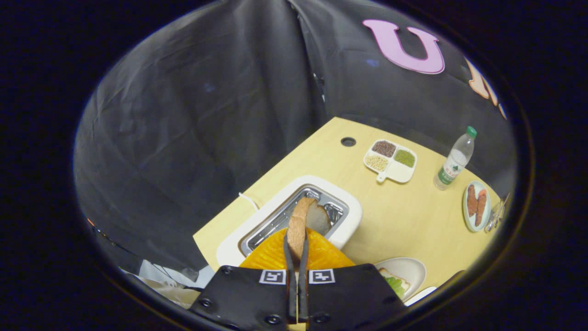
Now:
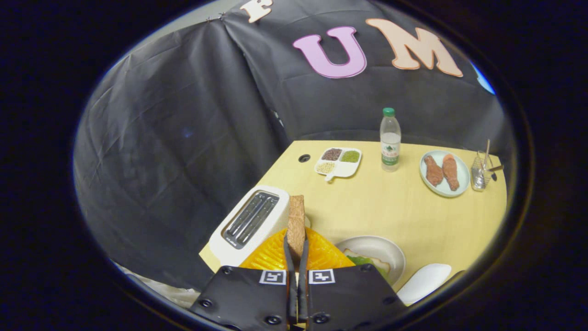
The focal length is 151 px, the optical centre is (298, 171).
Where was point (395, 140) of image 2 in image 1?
[463, 163]
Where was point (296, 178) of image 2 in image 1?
[338, 165]
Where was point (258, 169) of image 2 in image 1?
[283, 136]
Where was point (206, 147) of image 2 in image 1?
[228, 103]
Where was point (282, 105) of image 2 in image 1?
[332, 75]
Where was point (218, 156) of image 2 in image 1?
[241, 117]
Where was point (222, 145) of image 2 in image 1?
[249, 103]
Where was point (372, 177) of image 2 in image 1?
[424, 190]
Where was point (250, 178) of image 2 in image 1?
[271, 145]
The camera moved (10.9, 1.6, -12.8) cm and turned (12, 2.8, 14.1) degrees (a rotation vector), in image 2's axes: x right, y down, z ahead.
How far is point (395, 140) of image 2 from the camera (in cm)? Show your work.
In image 1: (463, 163)
Lens distortion: too large to triangulate
Depth: about 35.3 cm
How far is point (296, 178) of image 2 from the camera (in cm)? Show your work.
In image 1: (338, 165)
Lens distortion: small
Corrected for the turn = (338, 165) rotated by (-12, -2.8, -14.1) degrees = (332, 188)
Shift in x = 332 - 296 = 36 px
Pixels from centre = 332 - 298 = 34 px
Depth = (focal length * move right - pixels from centre * move ahead) / shift = (151 * 10.9 - 34 * (-12.8)) / 36 = (1645.9 - (-435.2)) / 36 = 2081.1 / 36 = 57.8 cm
